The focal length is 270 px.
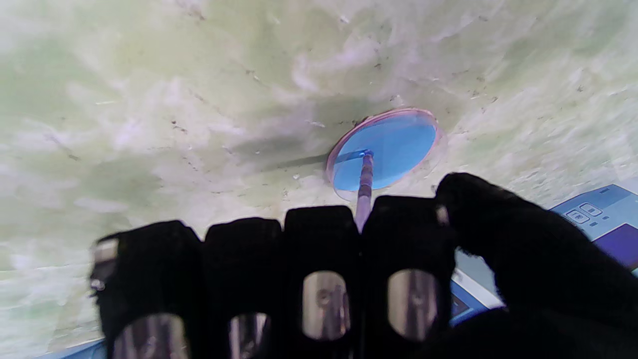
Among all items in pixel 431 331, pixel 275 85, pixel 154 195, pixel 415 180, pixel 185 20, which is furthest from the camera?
pixel 415 180

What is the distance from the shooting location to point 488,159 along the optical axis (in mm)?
263

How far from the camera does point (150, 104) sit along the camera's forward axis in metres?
0.122

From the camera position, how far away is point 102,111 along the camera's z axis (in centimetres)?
11.8

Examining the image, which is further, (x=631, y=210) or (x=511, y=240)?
(x=631, y=210)

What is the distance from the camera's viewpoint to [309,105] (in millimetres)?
149

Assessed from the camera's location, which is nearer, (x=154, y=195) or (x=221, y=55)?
(x=221, y=55)

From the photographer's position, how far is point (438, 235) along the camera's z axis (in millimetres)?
62

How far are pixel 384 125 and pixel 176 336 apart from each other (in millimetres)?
156

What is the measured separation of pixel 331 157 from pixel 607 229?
594mm

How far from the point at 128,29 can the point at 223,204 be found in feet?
0.407

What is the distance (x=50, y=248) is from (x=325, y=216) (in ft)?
0.722

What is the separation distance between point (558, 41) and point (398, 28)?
0.373ft

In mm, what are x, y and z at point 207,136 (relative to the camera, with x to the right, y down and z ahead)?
(-59, -23, 145)

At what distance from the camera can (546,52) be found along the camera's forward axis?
0.544 feet

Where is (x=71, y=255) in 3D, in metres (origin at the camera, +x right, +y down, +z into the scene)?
(-0.180, 0.055, 0.196)

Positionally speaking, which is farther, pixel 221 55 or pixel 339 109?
pixel 339 109

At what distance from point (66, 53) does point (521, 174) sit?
0.398 m

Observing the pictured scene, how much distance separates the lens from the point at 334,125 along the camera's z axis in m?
0.165

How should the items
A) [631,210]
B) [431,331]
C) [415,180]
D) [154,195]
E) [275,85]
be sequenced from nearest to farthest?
[431,331] < [275,85] < [154,195] < [415,180] < [631,210]

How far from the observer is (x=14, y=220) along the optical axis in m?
0.154

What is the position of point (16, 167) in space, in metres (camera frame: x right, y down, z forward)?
(-0.144, -0.006, 0.127)

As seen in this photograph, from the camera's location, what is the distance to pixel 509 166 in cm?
29.0
